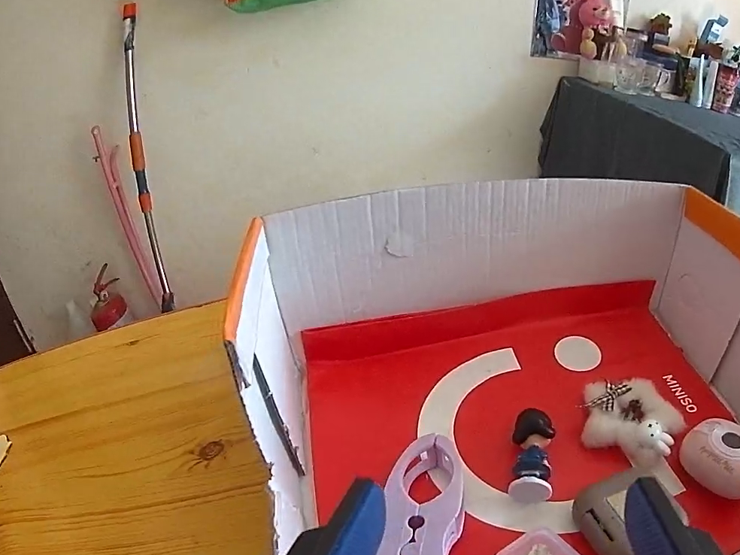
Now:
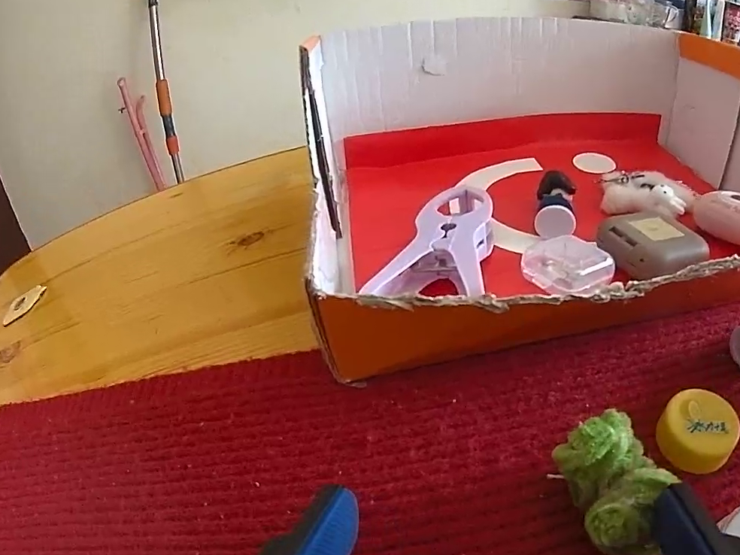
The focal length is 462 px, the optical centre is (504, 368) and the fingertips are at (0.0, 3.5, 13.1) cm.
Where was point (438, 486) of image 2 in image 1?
out of view
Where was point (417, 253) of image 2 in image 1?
out of view
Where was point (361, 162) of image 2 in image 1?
[321, 356]
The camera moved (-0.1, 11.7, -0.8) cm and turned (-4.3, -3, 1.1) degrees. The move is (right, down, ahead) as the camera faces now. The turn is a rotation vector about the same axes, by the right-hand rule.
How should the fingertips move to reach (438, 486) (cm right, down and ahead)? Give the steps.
Same point in image 1: out of view, so can't triangulate
Estimated depth: about 14.4 cm
Right of the camera = (x - centre x) * depth / focal length = (438 - 504) * 14.4 / 462 = -2.1 cm
Down from the camera = (y - centre y) * depth / focal length = (486 - 368) * 14.4 / 462 = 3.7 cm
From the fingertips = (right, down, depth) - fingertips = (-2.1, 3.7, 14.4) - (0.0, 3.5, 13.1) = (-2.1, 0.2, 1.3) cm
Between the fingers? maybe
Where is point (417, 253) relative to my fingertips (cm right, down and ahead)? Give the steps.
Same point in image 1: out of view, so can't triangulate
Estimated depth: about 18.8 cm
Right of the camera: about -3.7 cm
Down from the camera: about -4.8 cm
From the fingertips = (right, down, depth) - fingertips = (-3.7, -4.8, 18.8) - (0.0, 3.5, 13.1) = (-3.7, -8.3, 5.7) cm
Between the fingers? no
